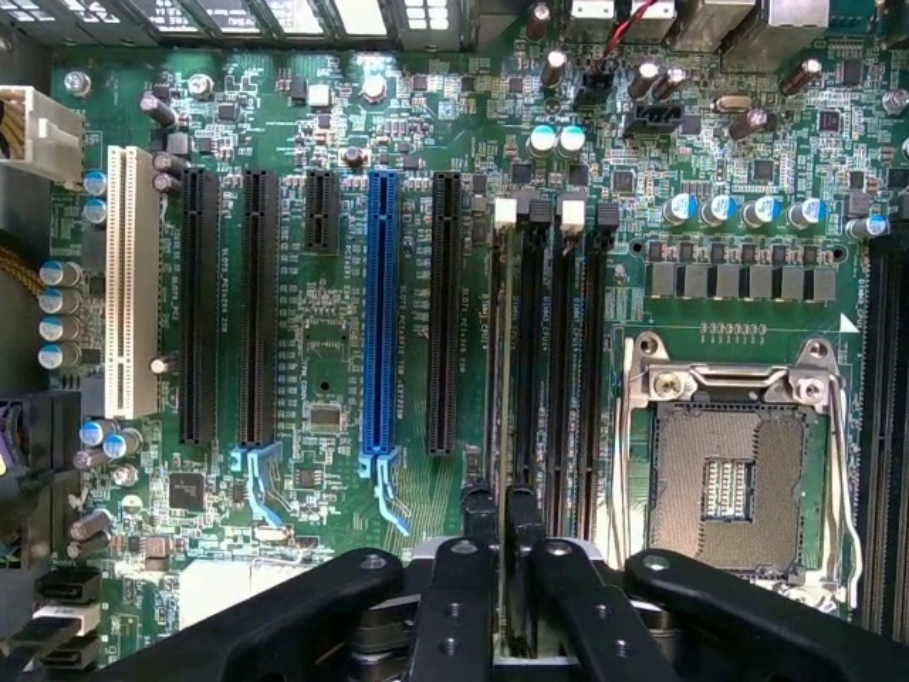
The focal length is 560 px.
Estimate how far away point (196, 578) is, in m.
0.18
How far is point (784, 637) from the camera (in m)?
0.08
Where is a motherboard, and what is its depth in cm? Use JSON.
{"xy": [377, 284], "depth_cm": 17.8}
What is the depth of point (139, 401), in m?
0.18
